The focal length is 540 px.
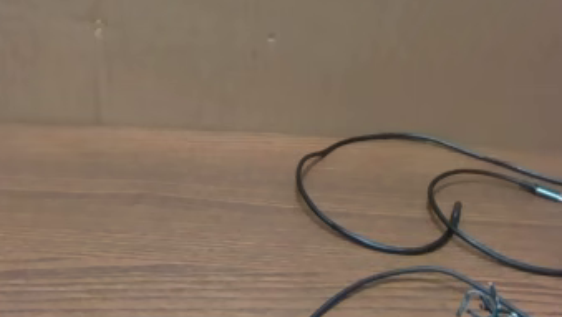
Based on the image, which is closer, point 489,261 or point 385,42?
point 489,261

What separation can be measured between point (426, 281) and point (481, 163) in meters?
0.238

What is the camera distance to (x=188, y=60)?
59.4cm

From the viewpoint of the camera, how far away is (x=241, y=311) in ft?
1.196

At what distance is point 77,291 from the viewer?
366 mm

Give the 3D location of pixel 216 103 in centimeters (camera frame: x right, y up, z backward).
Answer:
(-7.6, 6.3, -61.8)

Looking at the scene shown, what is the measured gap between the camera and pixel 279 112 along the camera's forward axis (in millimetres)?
625

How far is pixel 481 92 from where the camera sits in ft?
2.045

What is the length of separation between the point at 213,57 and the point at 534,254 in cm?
36.8

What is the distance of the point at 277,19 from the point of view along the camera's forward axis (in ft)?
1.901

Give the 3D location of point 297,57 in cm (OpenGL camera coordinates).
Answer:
(1.7, 11.2, -59.9)

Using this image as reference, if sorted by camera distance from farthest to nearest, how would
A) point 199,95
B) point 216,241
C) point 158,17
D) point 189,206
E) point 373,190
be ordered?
1. point 199,95
2. point 158,17
3. point 373,190
4. point 189,206
5. point 216,241

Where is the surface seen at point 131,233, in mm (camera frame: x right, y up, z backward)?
(-123, -61, -434)

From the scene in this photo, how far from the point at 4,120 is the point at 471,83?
1.786ft

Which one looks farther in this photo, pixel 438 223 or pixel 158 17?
pixel 158 17

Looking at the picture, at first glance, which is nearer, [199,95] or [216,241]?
[216,241]

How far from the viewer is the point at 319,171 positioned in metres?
0.558

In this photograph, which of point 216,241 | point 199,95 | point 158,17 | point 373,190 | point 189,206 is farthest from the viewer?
point 199,95

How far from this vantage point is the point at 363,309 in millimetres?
376

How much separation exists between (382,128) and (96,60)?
33.6cm

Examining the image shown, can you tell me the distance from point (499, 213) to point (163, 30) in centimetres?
38.6

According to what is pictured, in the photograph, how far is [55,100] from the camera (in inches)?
23.94

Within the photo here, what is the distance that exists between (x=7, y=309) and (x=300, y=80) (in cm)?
38.5
